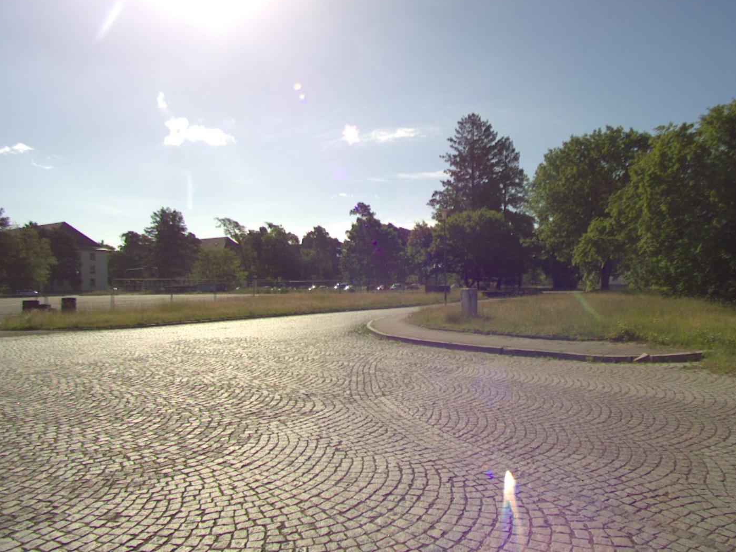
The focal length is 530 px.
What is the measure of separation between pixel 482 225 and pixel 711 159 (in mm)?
40055

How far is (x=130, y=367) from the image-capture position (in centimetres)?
1044

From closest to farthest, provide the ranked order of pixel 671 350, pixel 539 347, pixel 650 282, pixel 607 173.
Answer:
pixel 671 350
pixel 539 347
pixel 650 282
pixel 607 173

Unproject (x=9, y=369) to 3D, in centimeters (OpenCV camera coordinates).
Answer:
(-688, 175, 1043)

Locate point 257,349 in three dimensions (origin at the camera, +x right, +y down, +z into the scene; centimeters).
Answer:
(-274, 178, 1321)

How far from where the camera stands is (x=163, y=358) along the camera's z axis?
38.5 ft

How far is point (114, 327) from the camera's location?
73.2ft

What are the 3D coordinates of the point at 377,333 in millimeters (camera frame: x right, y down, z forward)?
(318, 1852, 17530)

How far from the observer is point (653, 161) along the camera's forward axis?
27307 mm

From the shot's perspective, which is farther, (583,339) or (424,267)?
(424,267)

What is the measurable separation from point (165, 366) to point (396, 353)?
4829 mm

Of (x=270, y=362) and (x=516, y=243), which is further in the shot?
(x=516, y=243)

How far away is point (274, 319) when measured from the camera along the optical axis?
96.0 feet

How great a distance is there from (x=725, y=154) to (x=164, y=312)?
28632mm

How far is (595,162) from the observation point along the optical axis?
53853 millimetres

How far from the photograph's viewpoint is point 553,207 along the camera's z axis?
199 ft

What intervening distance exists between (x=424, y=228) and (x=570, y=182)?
24.9m

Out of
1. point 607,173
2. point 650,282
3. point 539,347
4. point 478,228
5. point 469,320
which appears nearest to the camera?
point 539,347

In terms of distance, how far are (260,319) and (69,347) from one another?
14219mm

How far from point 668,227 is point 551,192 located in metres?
30.6

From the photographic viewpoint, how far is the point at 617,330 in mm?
11783

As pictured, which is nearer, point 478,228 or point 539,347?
point 539,347

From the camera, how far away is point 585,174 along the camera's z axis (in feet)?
178
